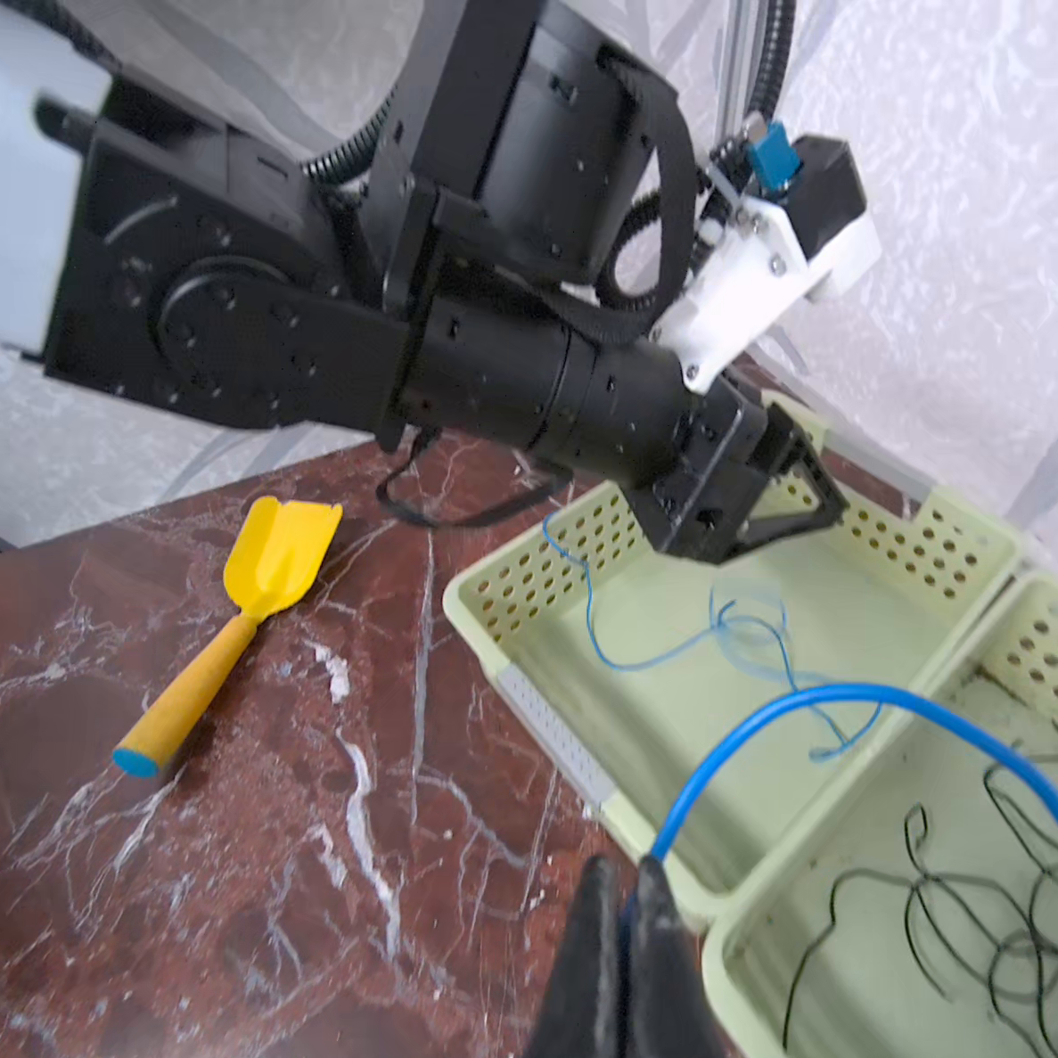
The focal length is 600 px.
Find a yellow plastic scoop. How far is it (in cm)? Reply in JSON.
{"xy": [283, 537], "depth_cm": 44.8}
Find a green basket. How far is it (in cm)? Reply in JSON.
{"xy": [883, 585], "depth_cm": 44.3}
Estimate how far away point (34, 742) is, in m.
0.36
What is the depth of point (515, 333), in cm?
19.5
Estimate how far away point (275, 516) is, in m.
0.46
